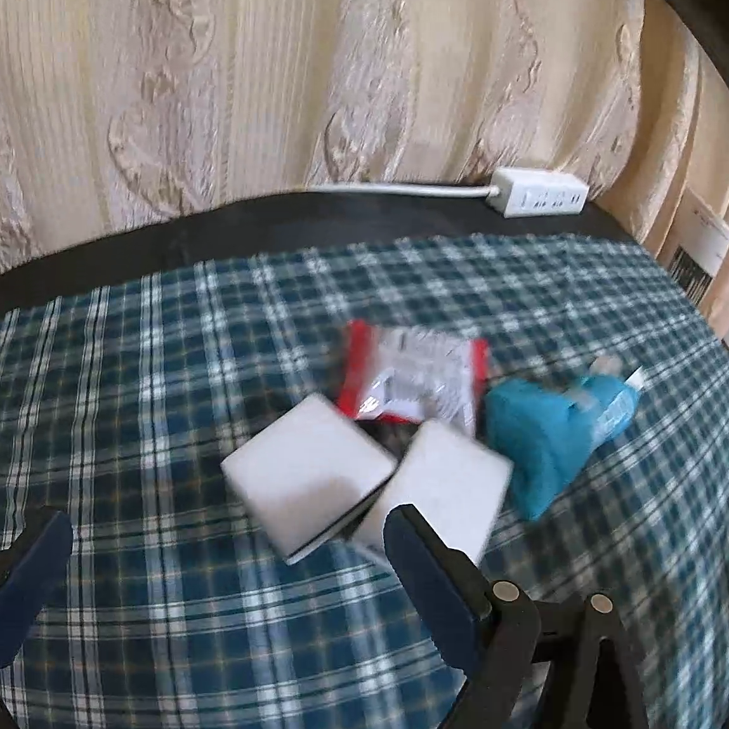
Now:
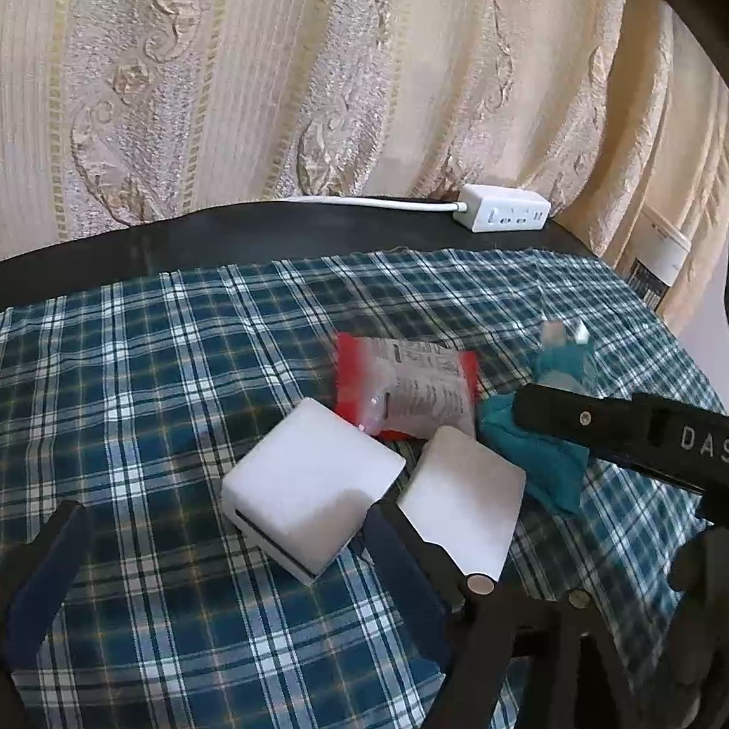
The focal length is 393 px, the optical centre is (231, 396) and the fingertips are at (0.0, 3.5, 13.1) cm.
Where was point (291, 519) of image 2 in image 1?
[283, 503]
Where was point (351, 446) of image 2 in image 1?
[343, 439]
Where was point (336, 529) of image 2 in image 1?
[326, 512]
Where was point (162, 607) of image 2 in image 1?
[174, 559]
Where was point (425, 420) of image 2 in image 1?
[425, 407]
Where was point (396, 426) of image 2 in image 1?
[397, 411]
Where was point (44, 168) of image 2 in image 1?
[85, 170]
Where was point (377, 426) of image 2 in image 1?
[378, 410]
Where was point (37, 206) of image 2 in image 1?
[82, 203]
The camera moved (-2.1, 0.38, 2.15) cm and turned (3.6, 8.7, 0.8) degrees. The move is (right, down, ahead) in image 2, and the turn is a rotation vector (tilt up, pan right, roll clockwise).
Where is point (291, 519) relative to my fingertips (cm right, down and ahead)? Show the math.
In image 1: (283, 503)
Lens distortion: small
Corrected for the turn = (283, 503) rotated by (-3.6, -8.7, -0.8) degrees = (225, 529)
Disparity in x = 225 - 291 = -66 px
Pixels from centre = 225 - 231 = -6 px
Depth = (focal length * move right - pixels from centre * move ahead) / disparity = (393 * (-2.1) - (-6) * 2.15) / (-66) = (-825.3 - (-12.9)) / (-66) = -812.4 / (-66) = 12.3 cm
Right of the camera ≈ 2.0 cm
Down from the camera ≈ 4.0 cm
Offset = (right, down, depth) - fingertips = (2.0, 4.0, 12.3) - (0.0, 3.5, 13.1) = (2.0, 0.5, -0.8) cm
If I closed now, would that point be between the fingertips? maybe
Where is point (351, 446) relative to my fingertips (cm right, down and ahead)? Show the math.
In image 1: (343, 439)
Lens distortion: small
Corrected for the turn = (343, 439) rotated by (-3.6, -8.7, -0.8) degrees = (282, 461)
Disparity in x = 282 - 351 = -69 px
Pixels from centre = 282 - 231 = 51 px
Depth = (focal length * move right - pixels from centre * move ahead) / disparity = (393 * (-2.1) - 51 * 2.15) / (-69) = (-825.3 - 109.65) / (-69) = -934.95 / (-69) = 13.6 cm
Right of the camera ≈ 4.3 cm
Down from the camera ≈ 1.8 cm
Offset = (right, down, depth) - fingertips = (4.3, 1.8, 13.6) - (0.0, 3.5, 13.1) = (4.3, -1.7, 0.5) cm
If I closed now, would that point be between the fingertips? maybe
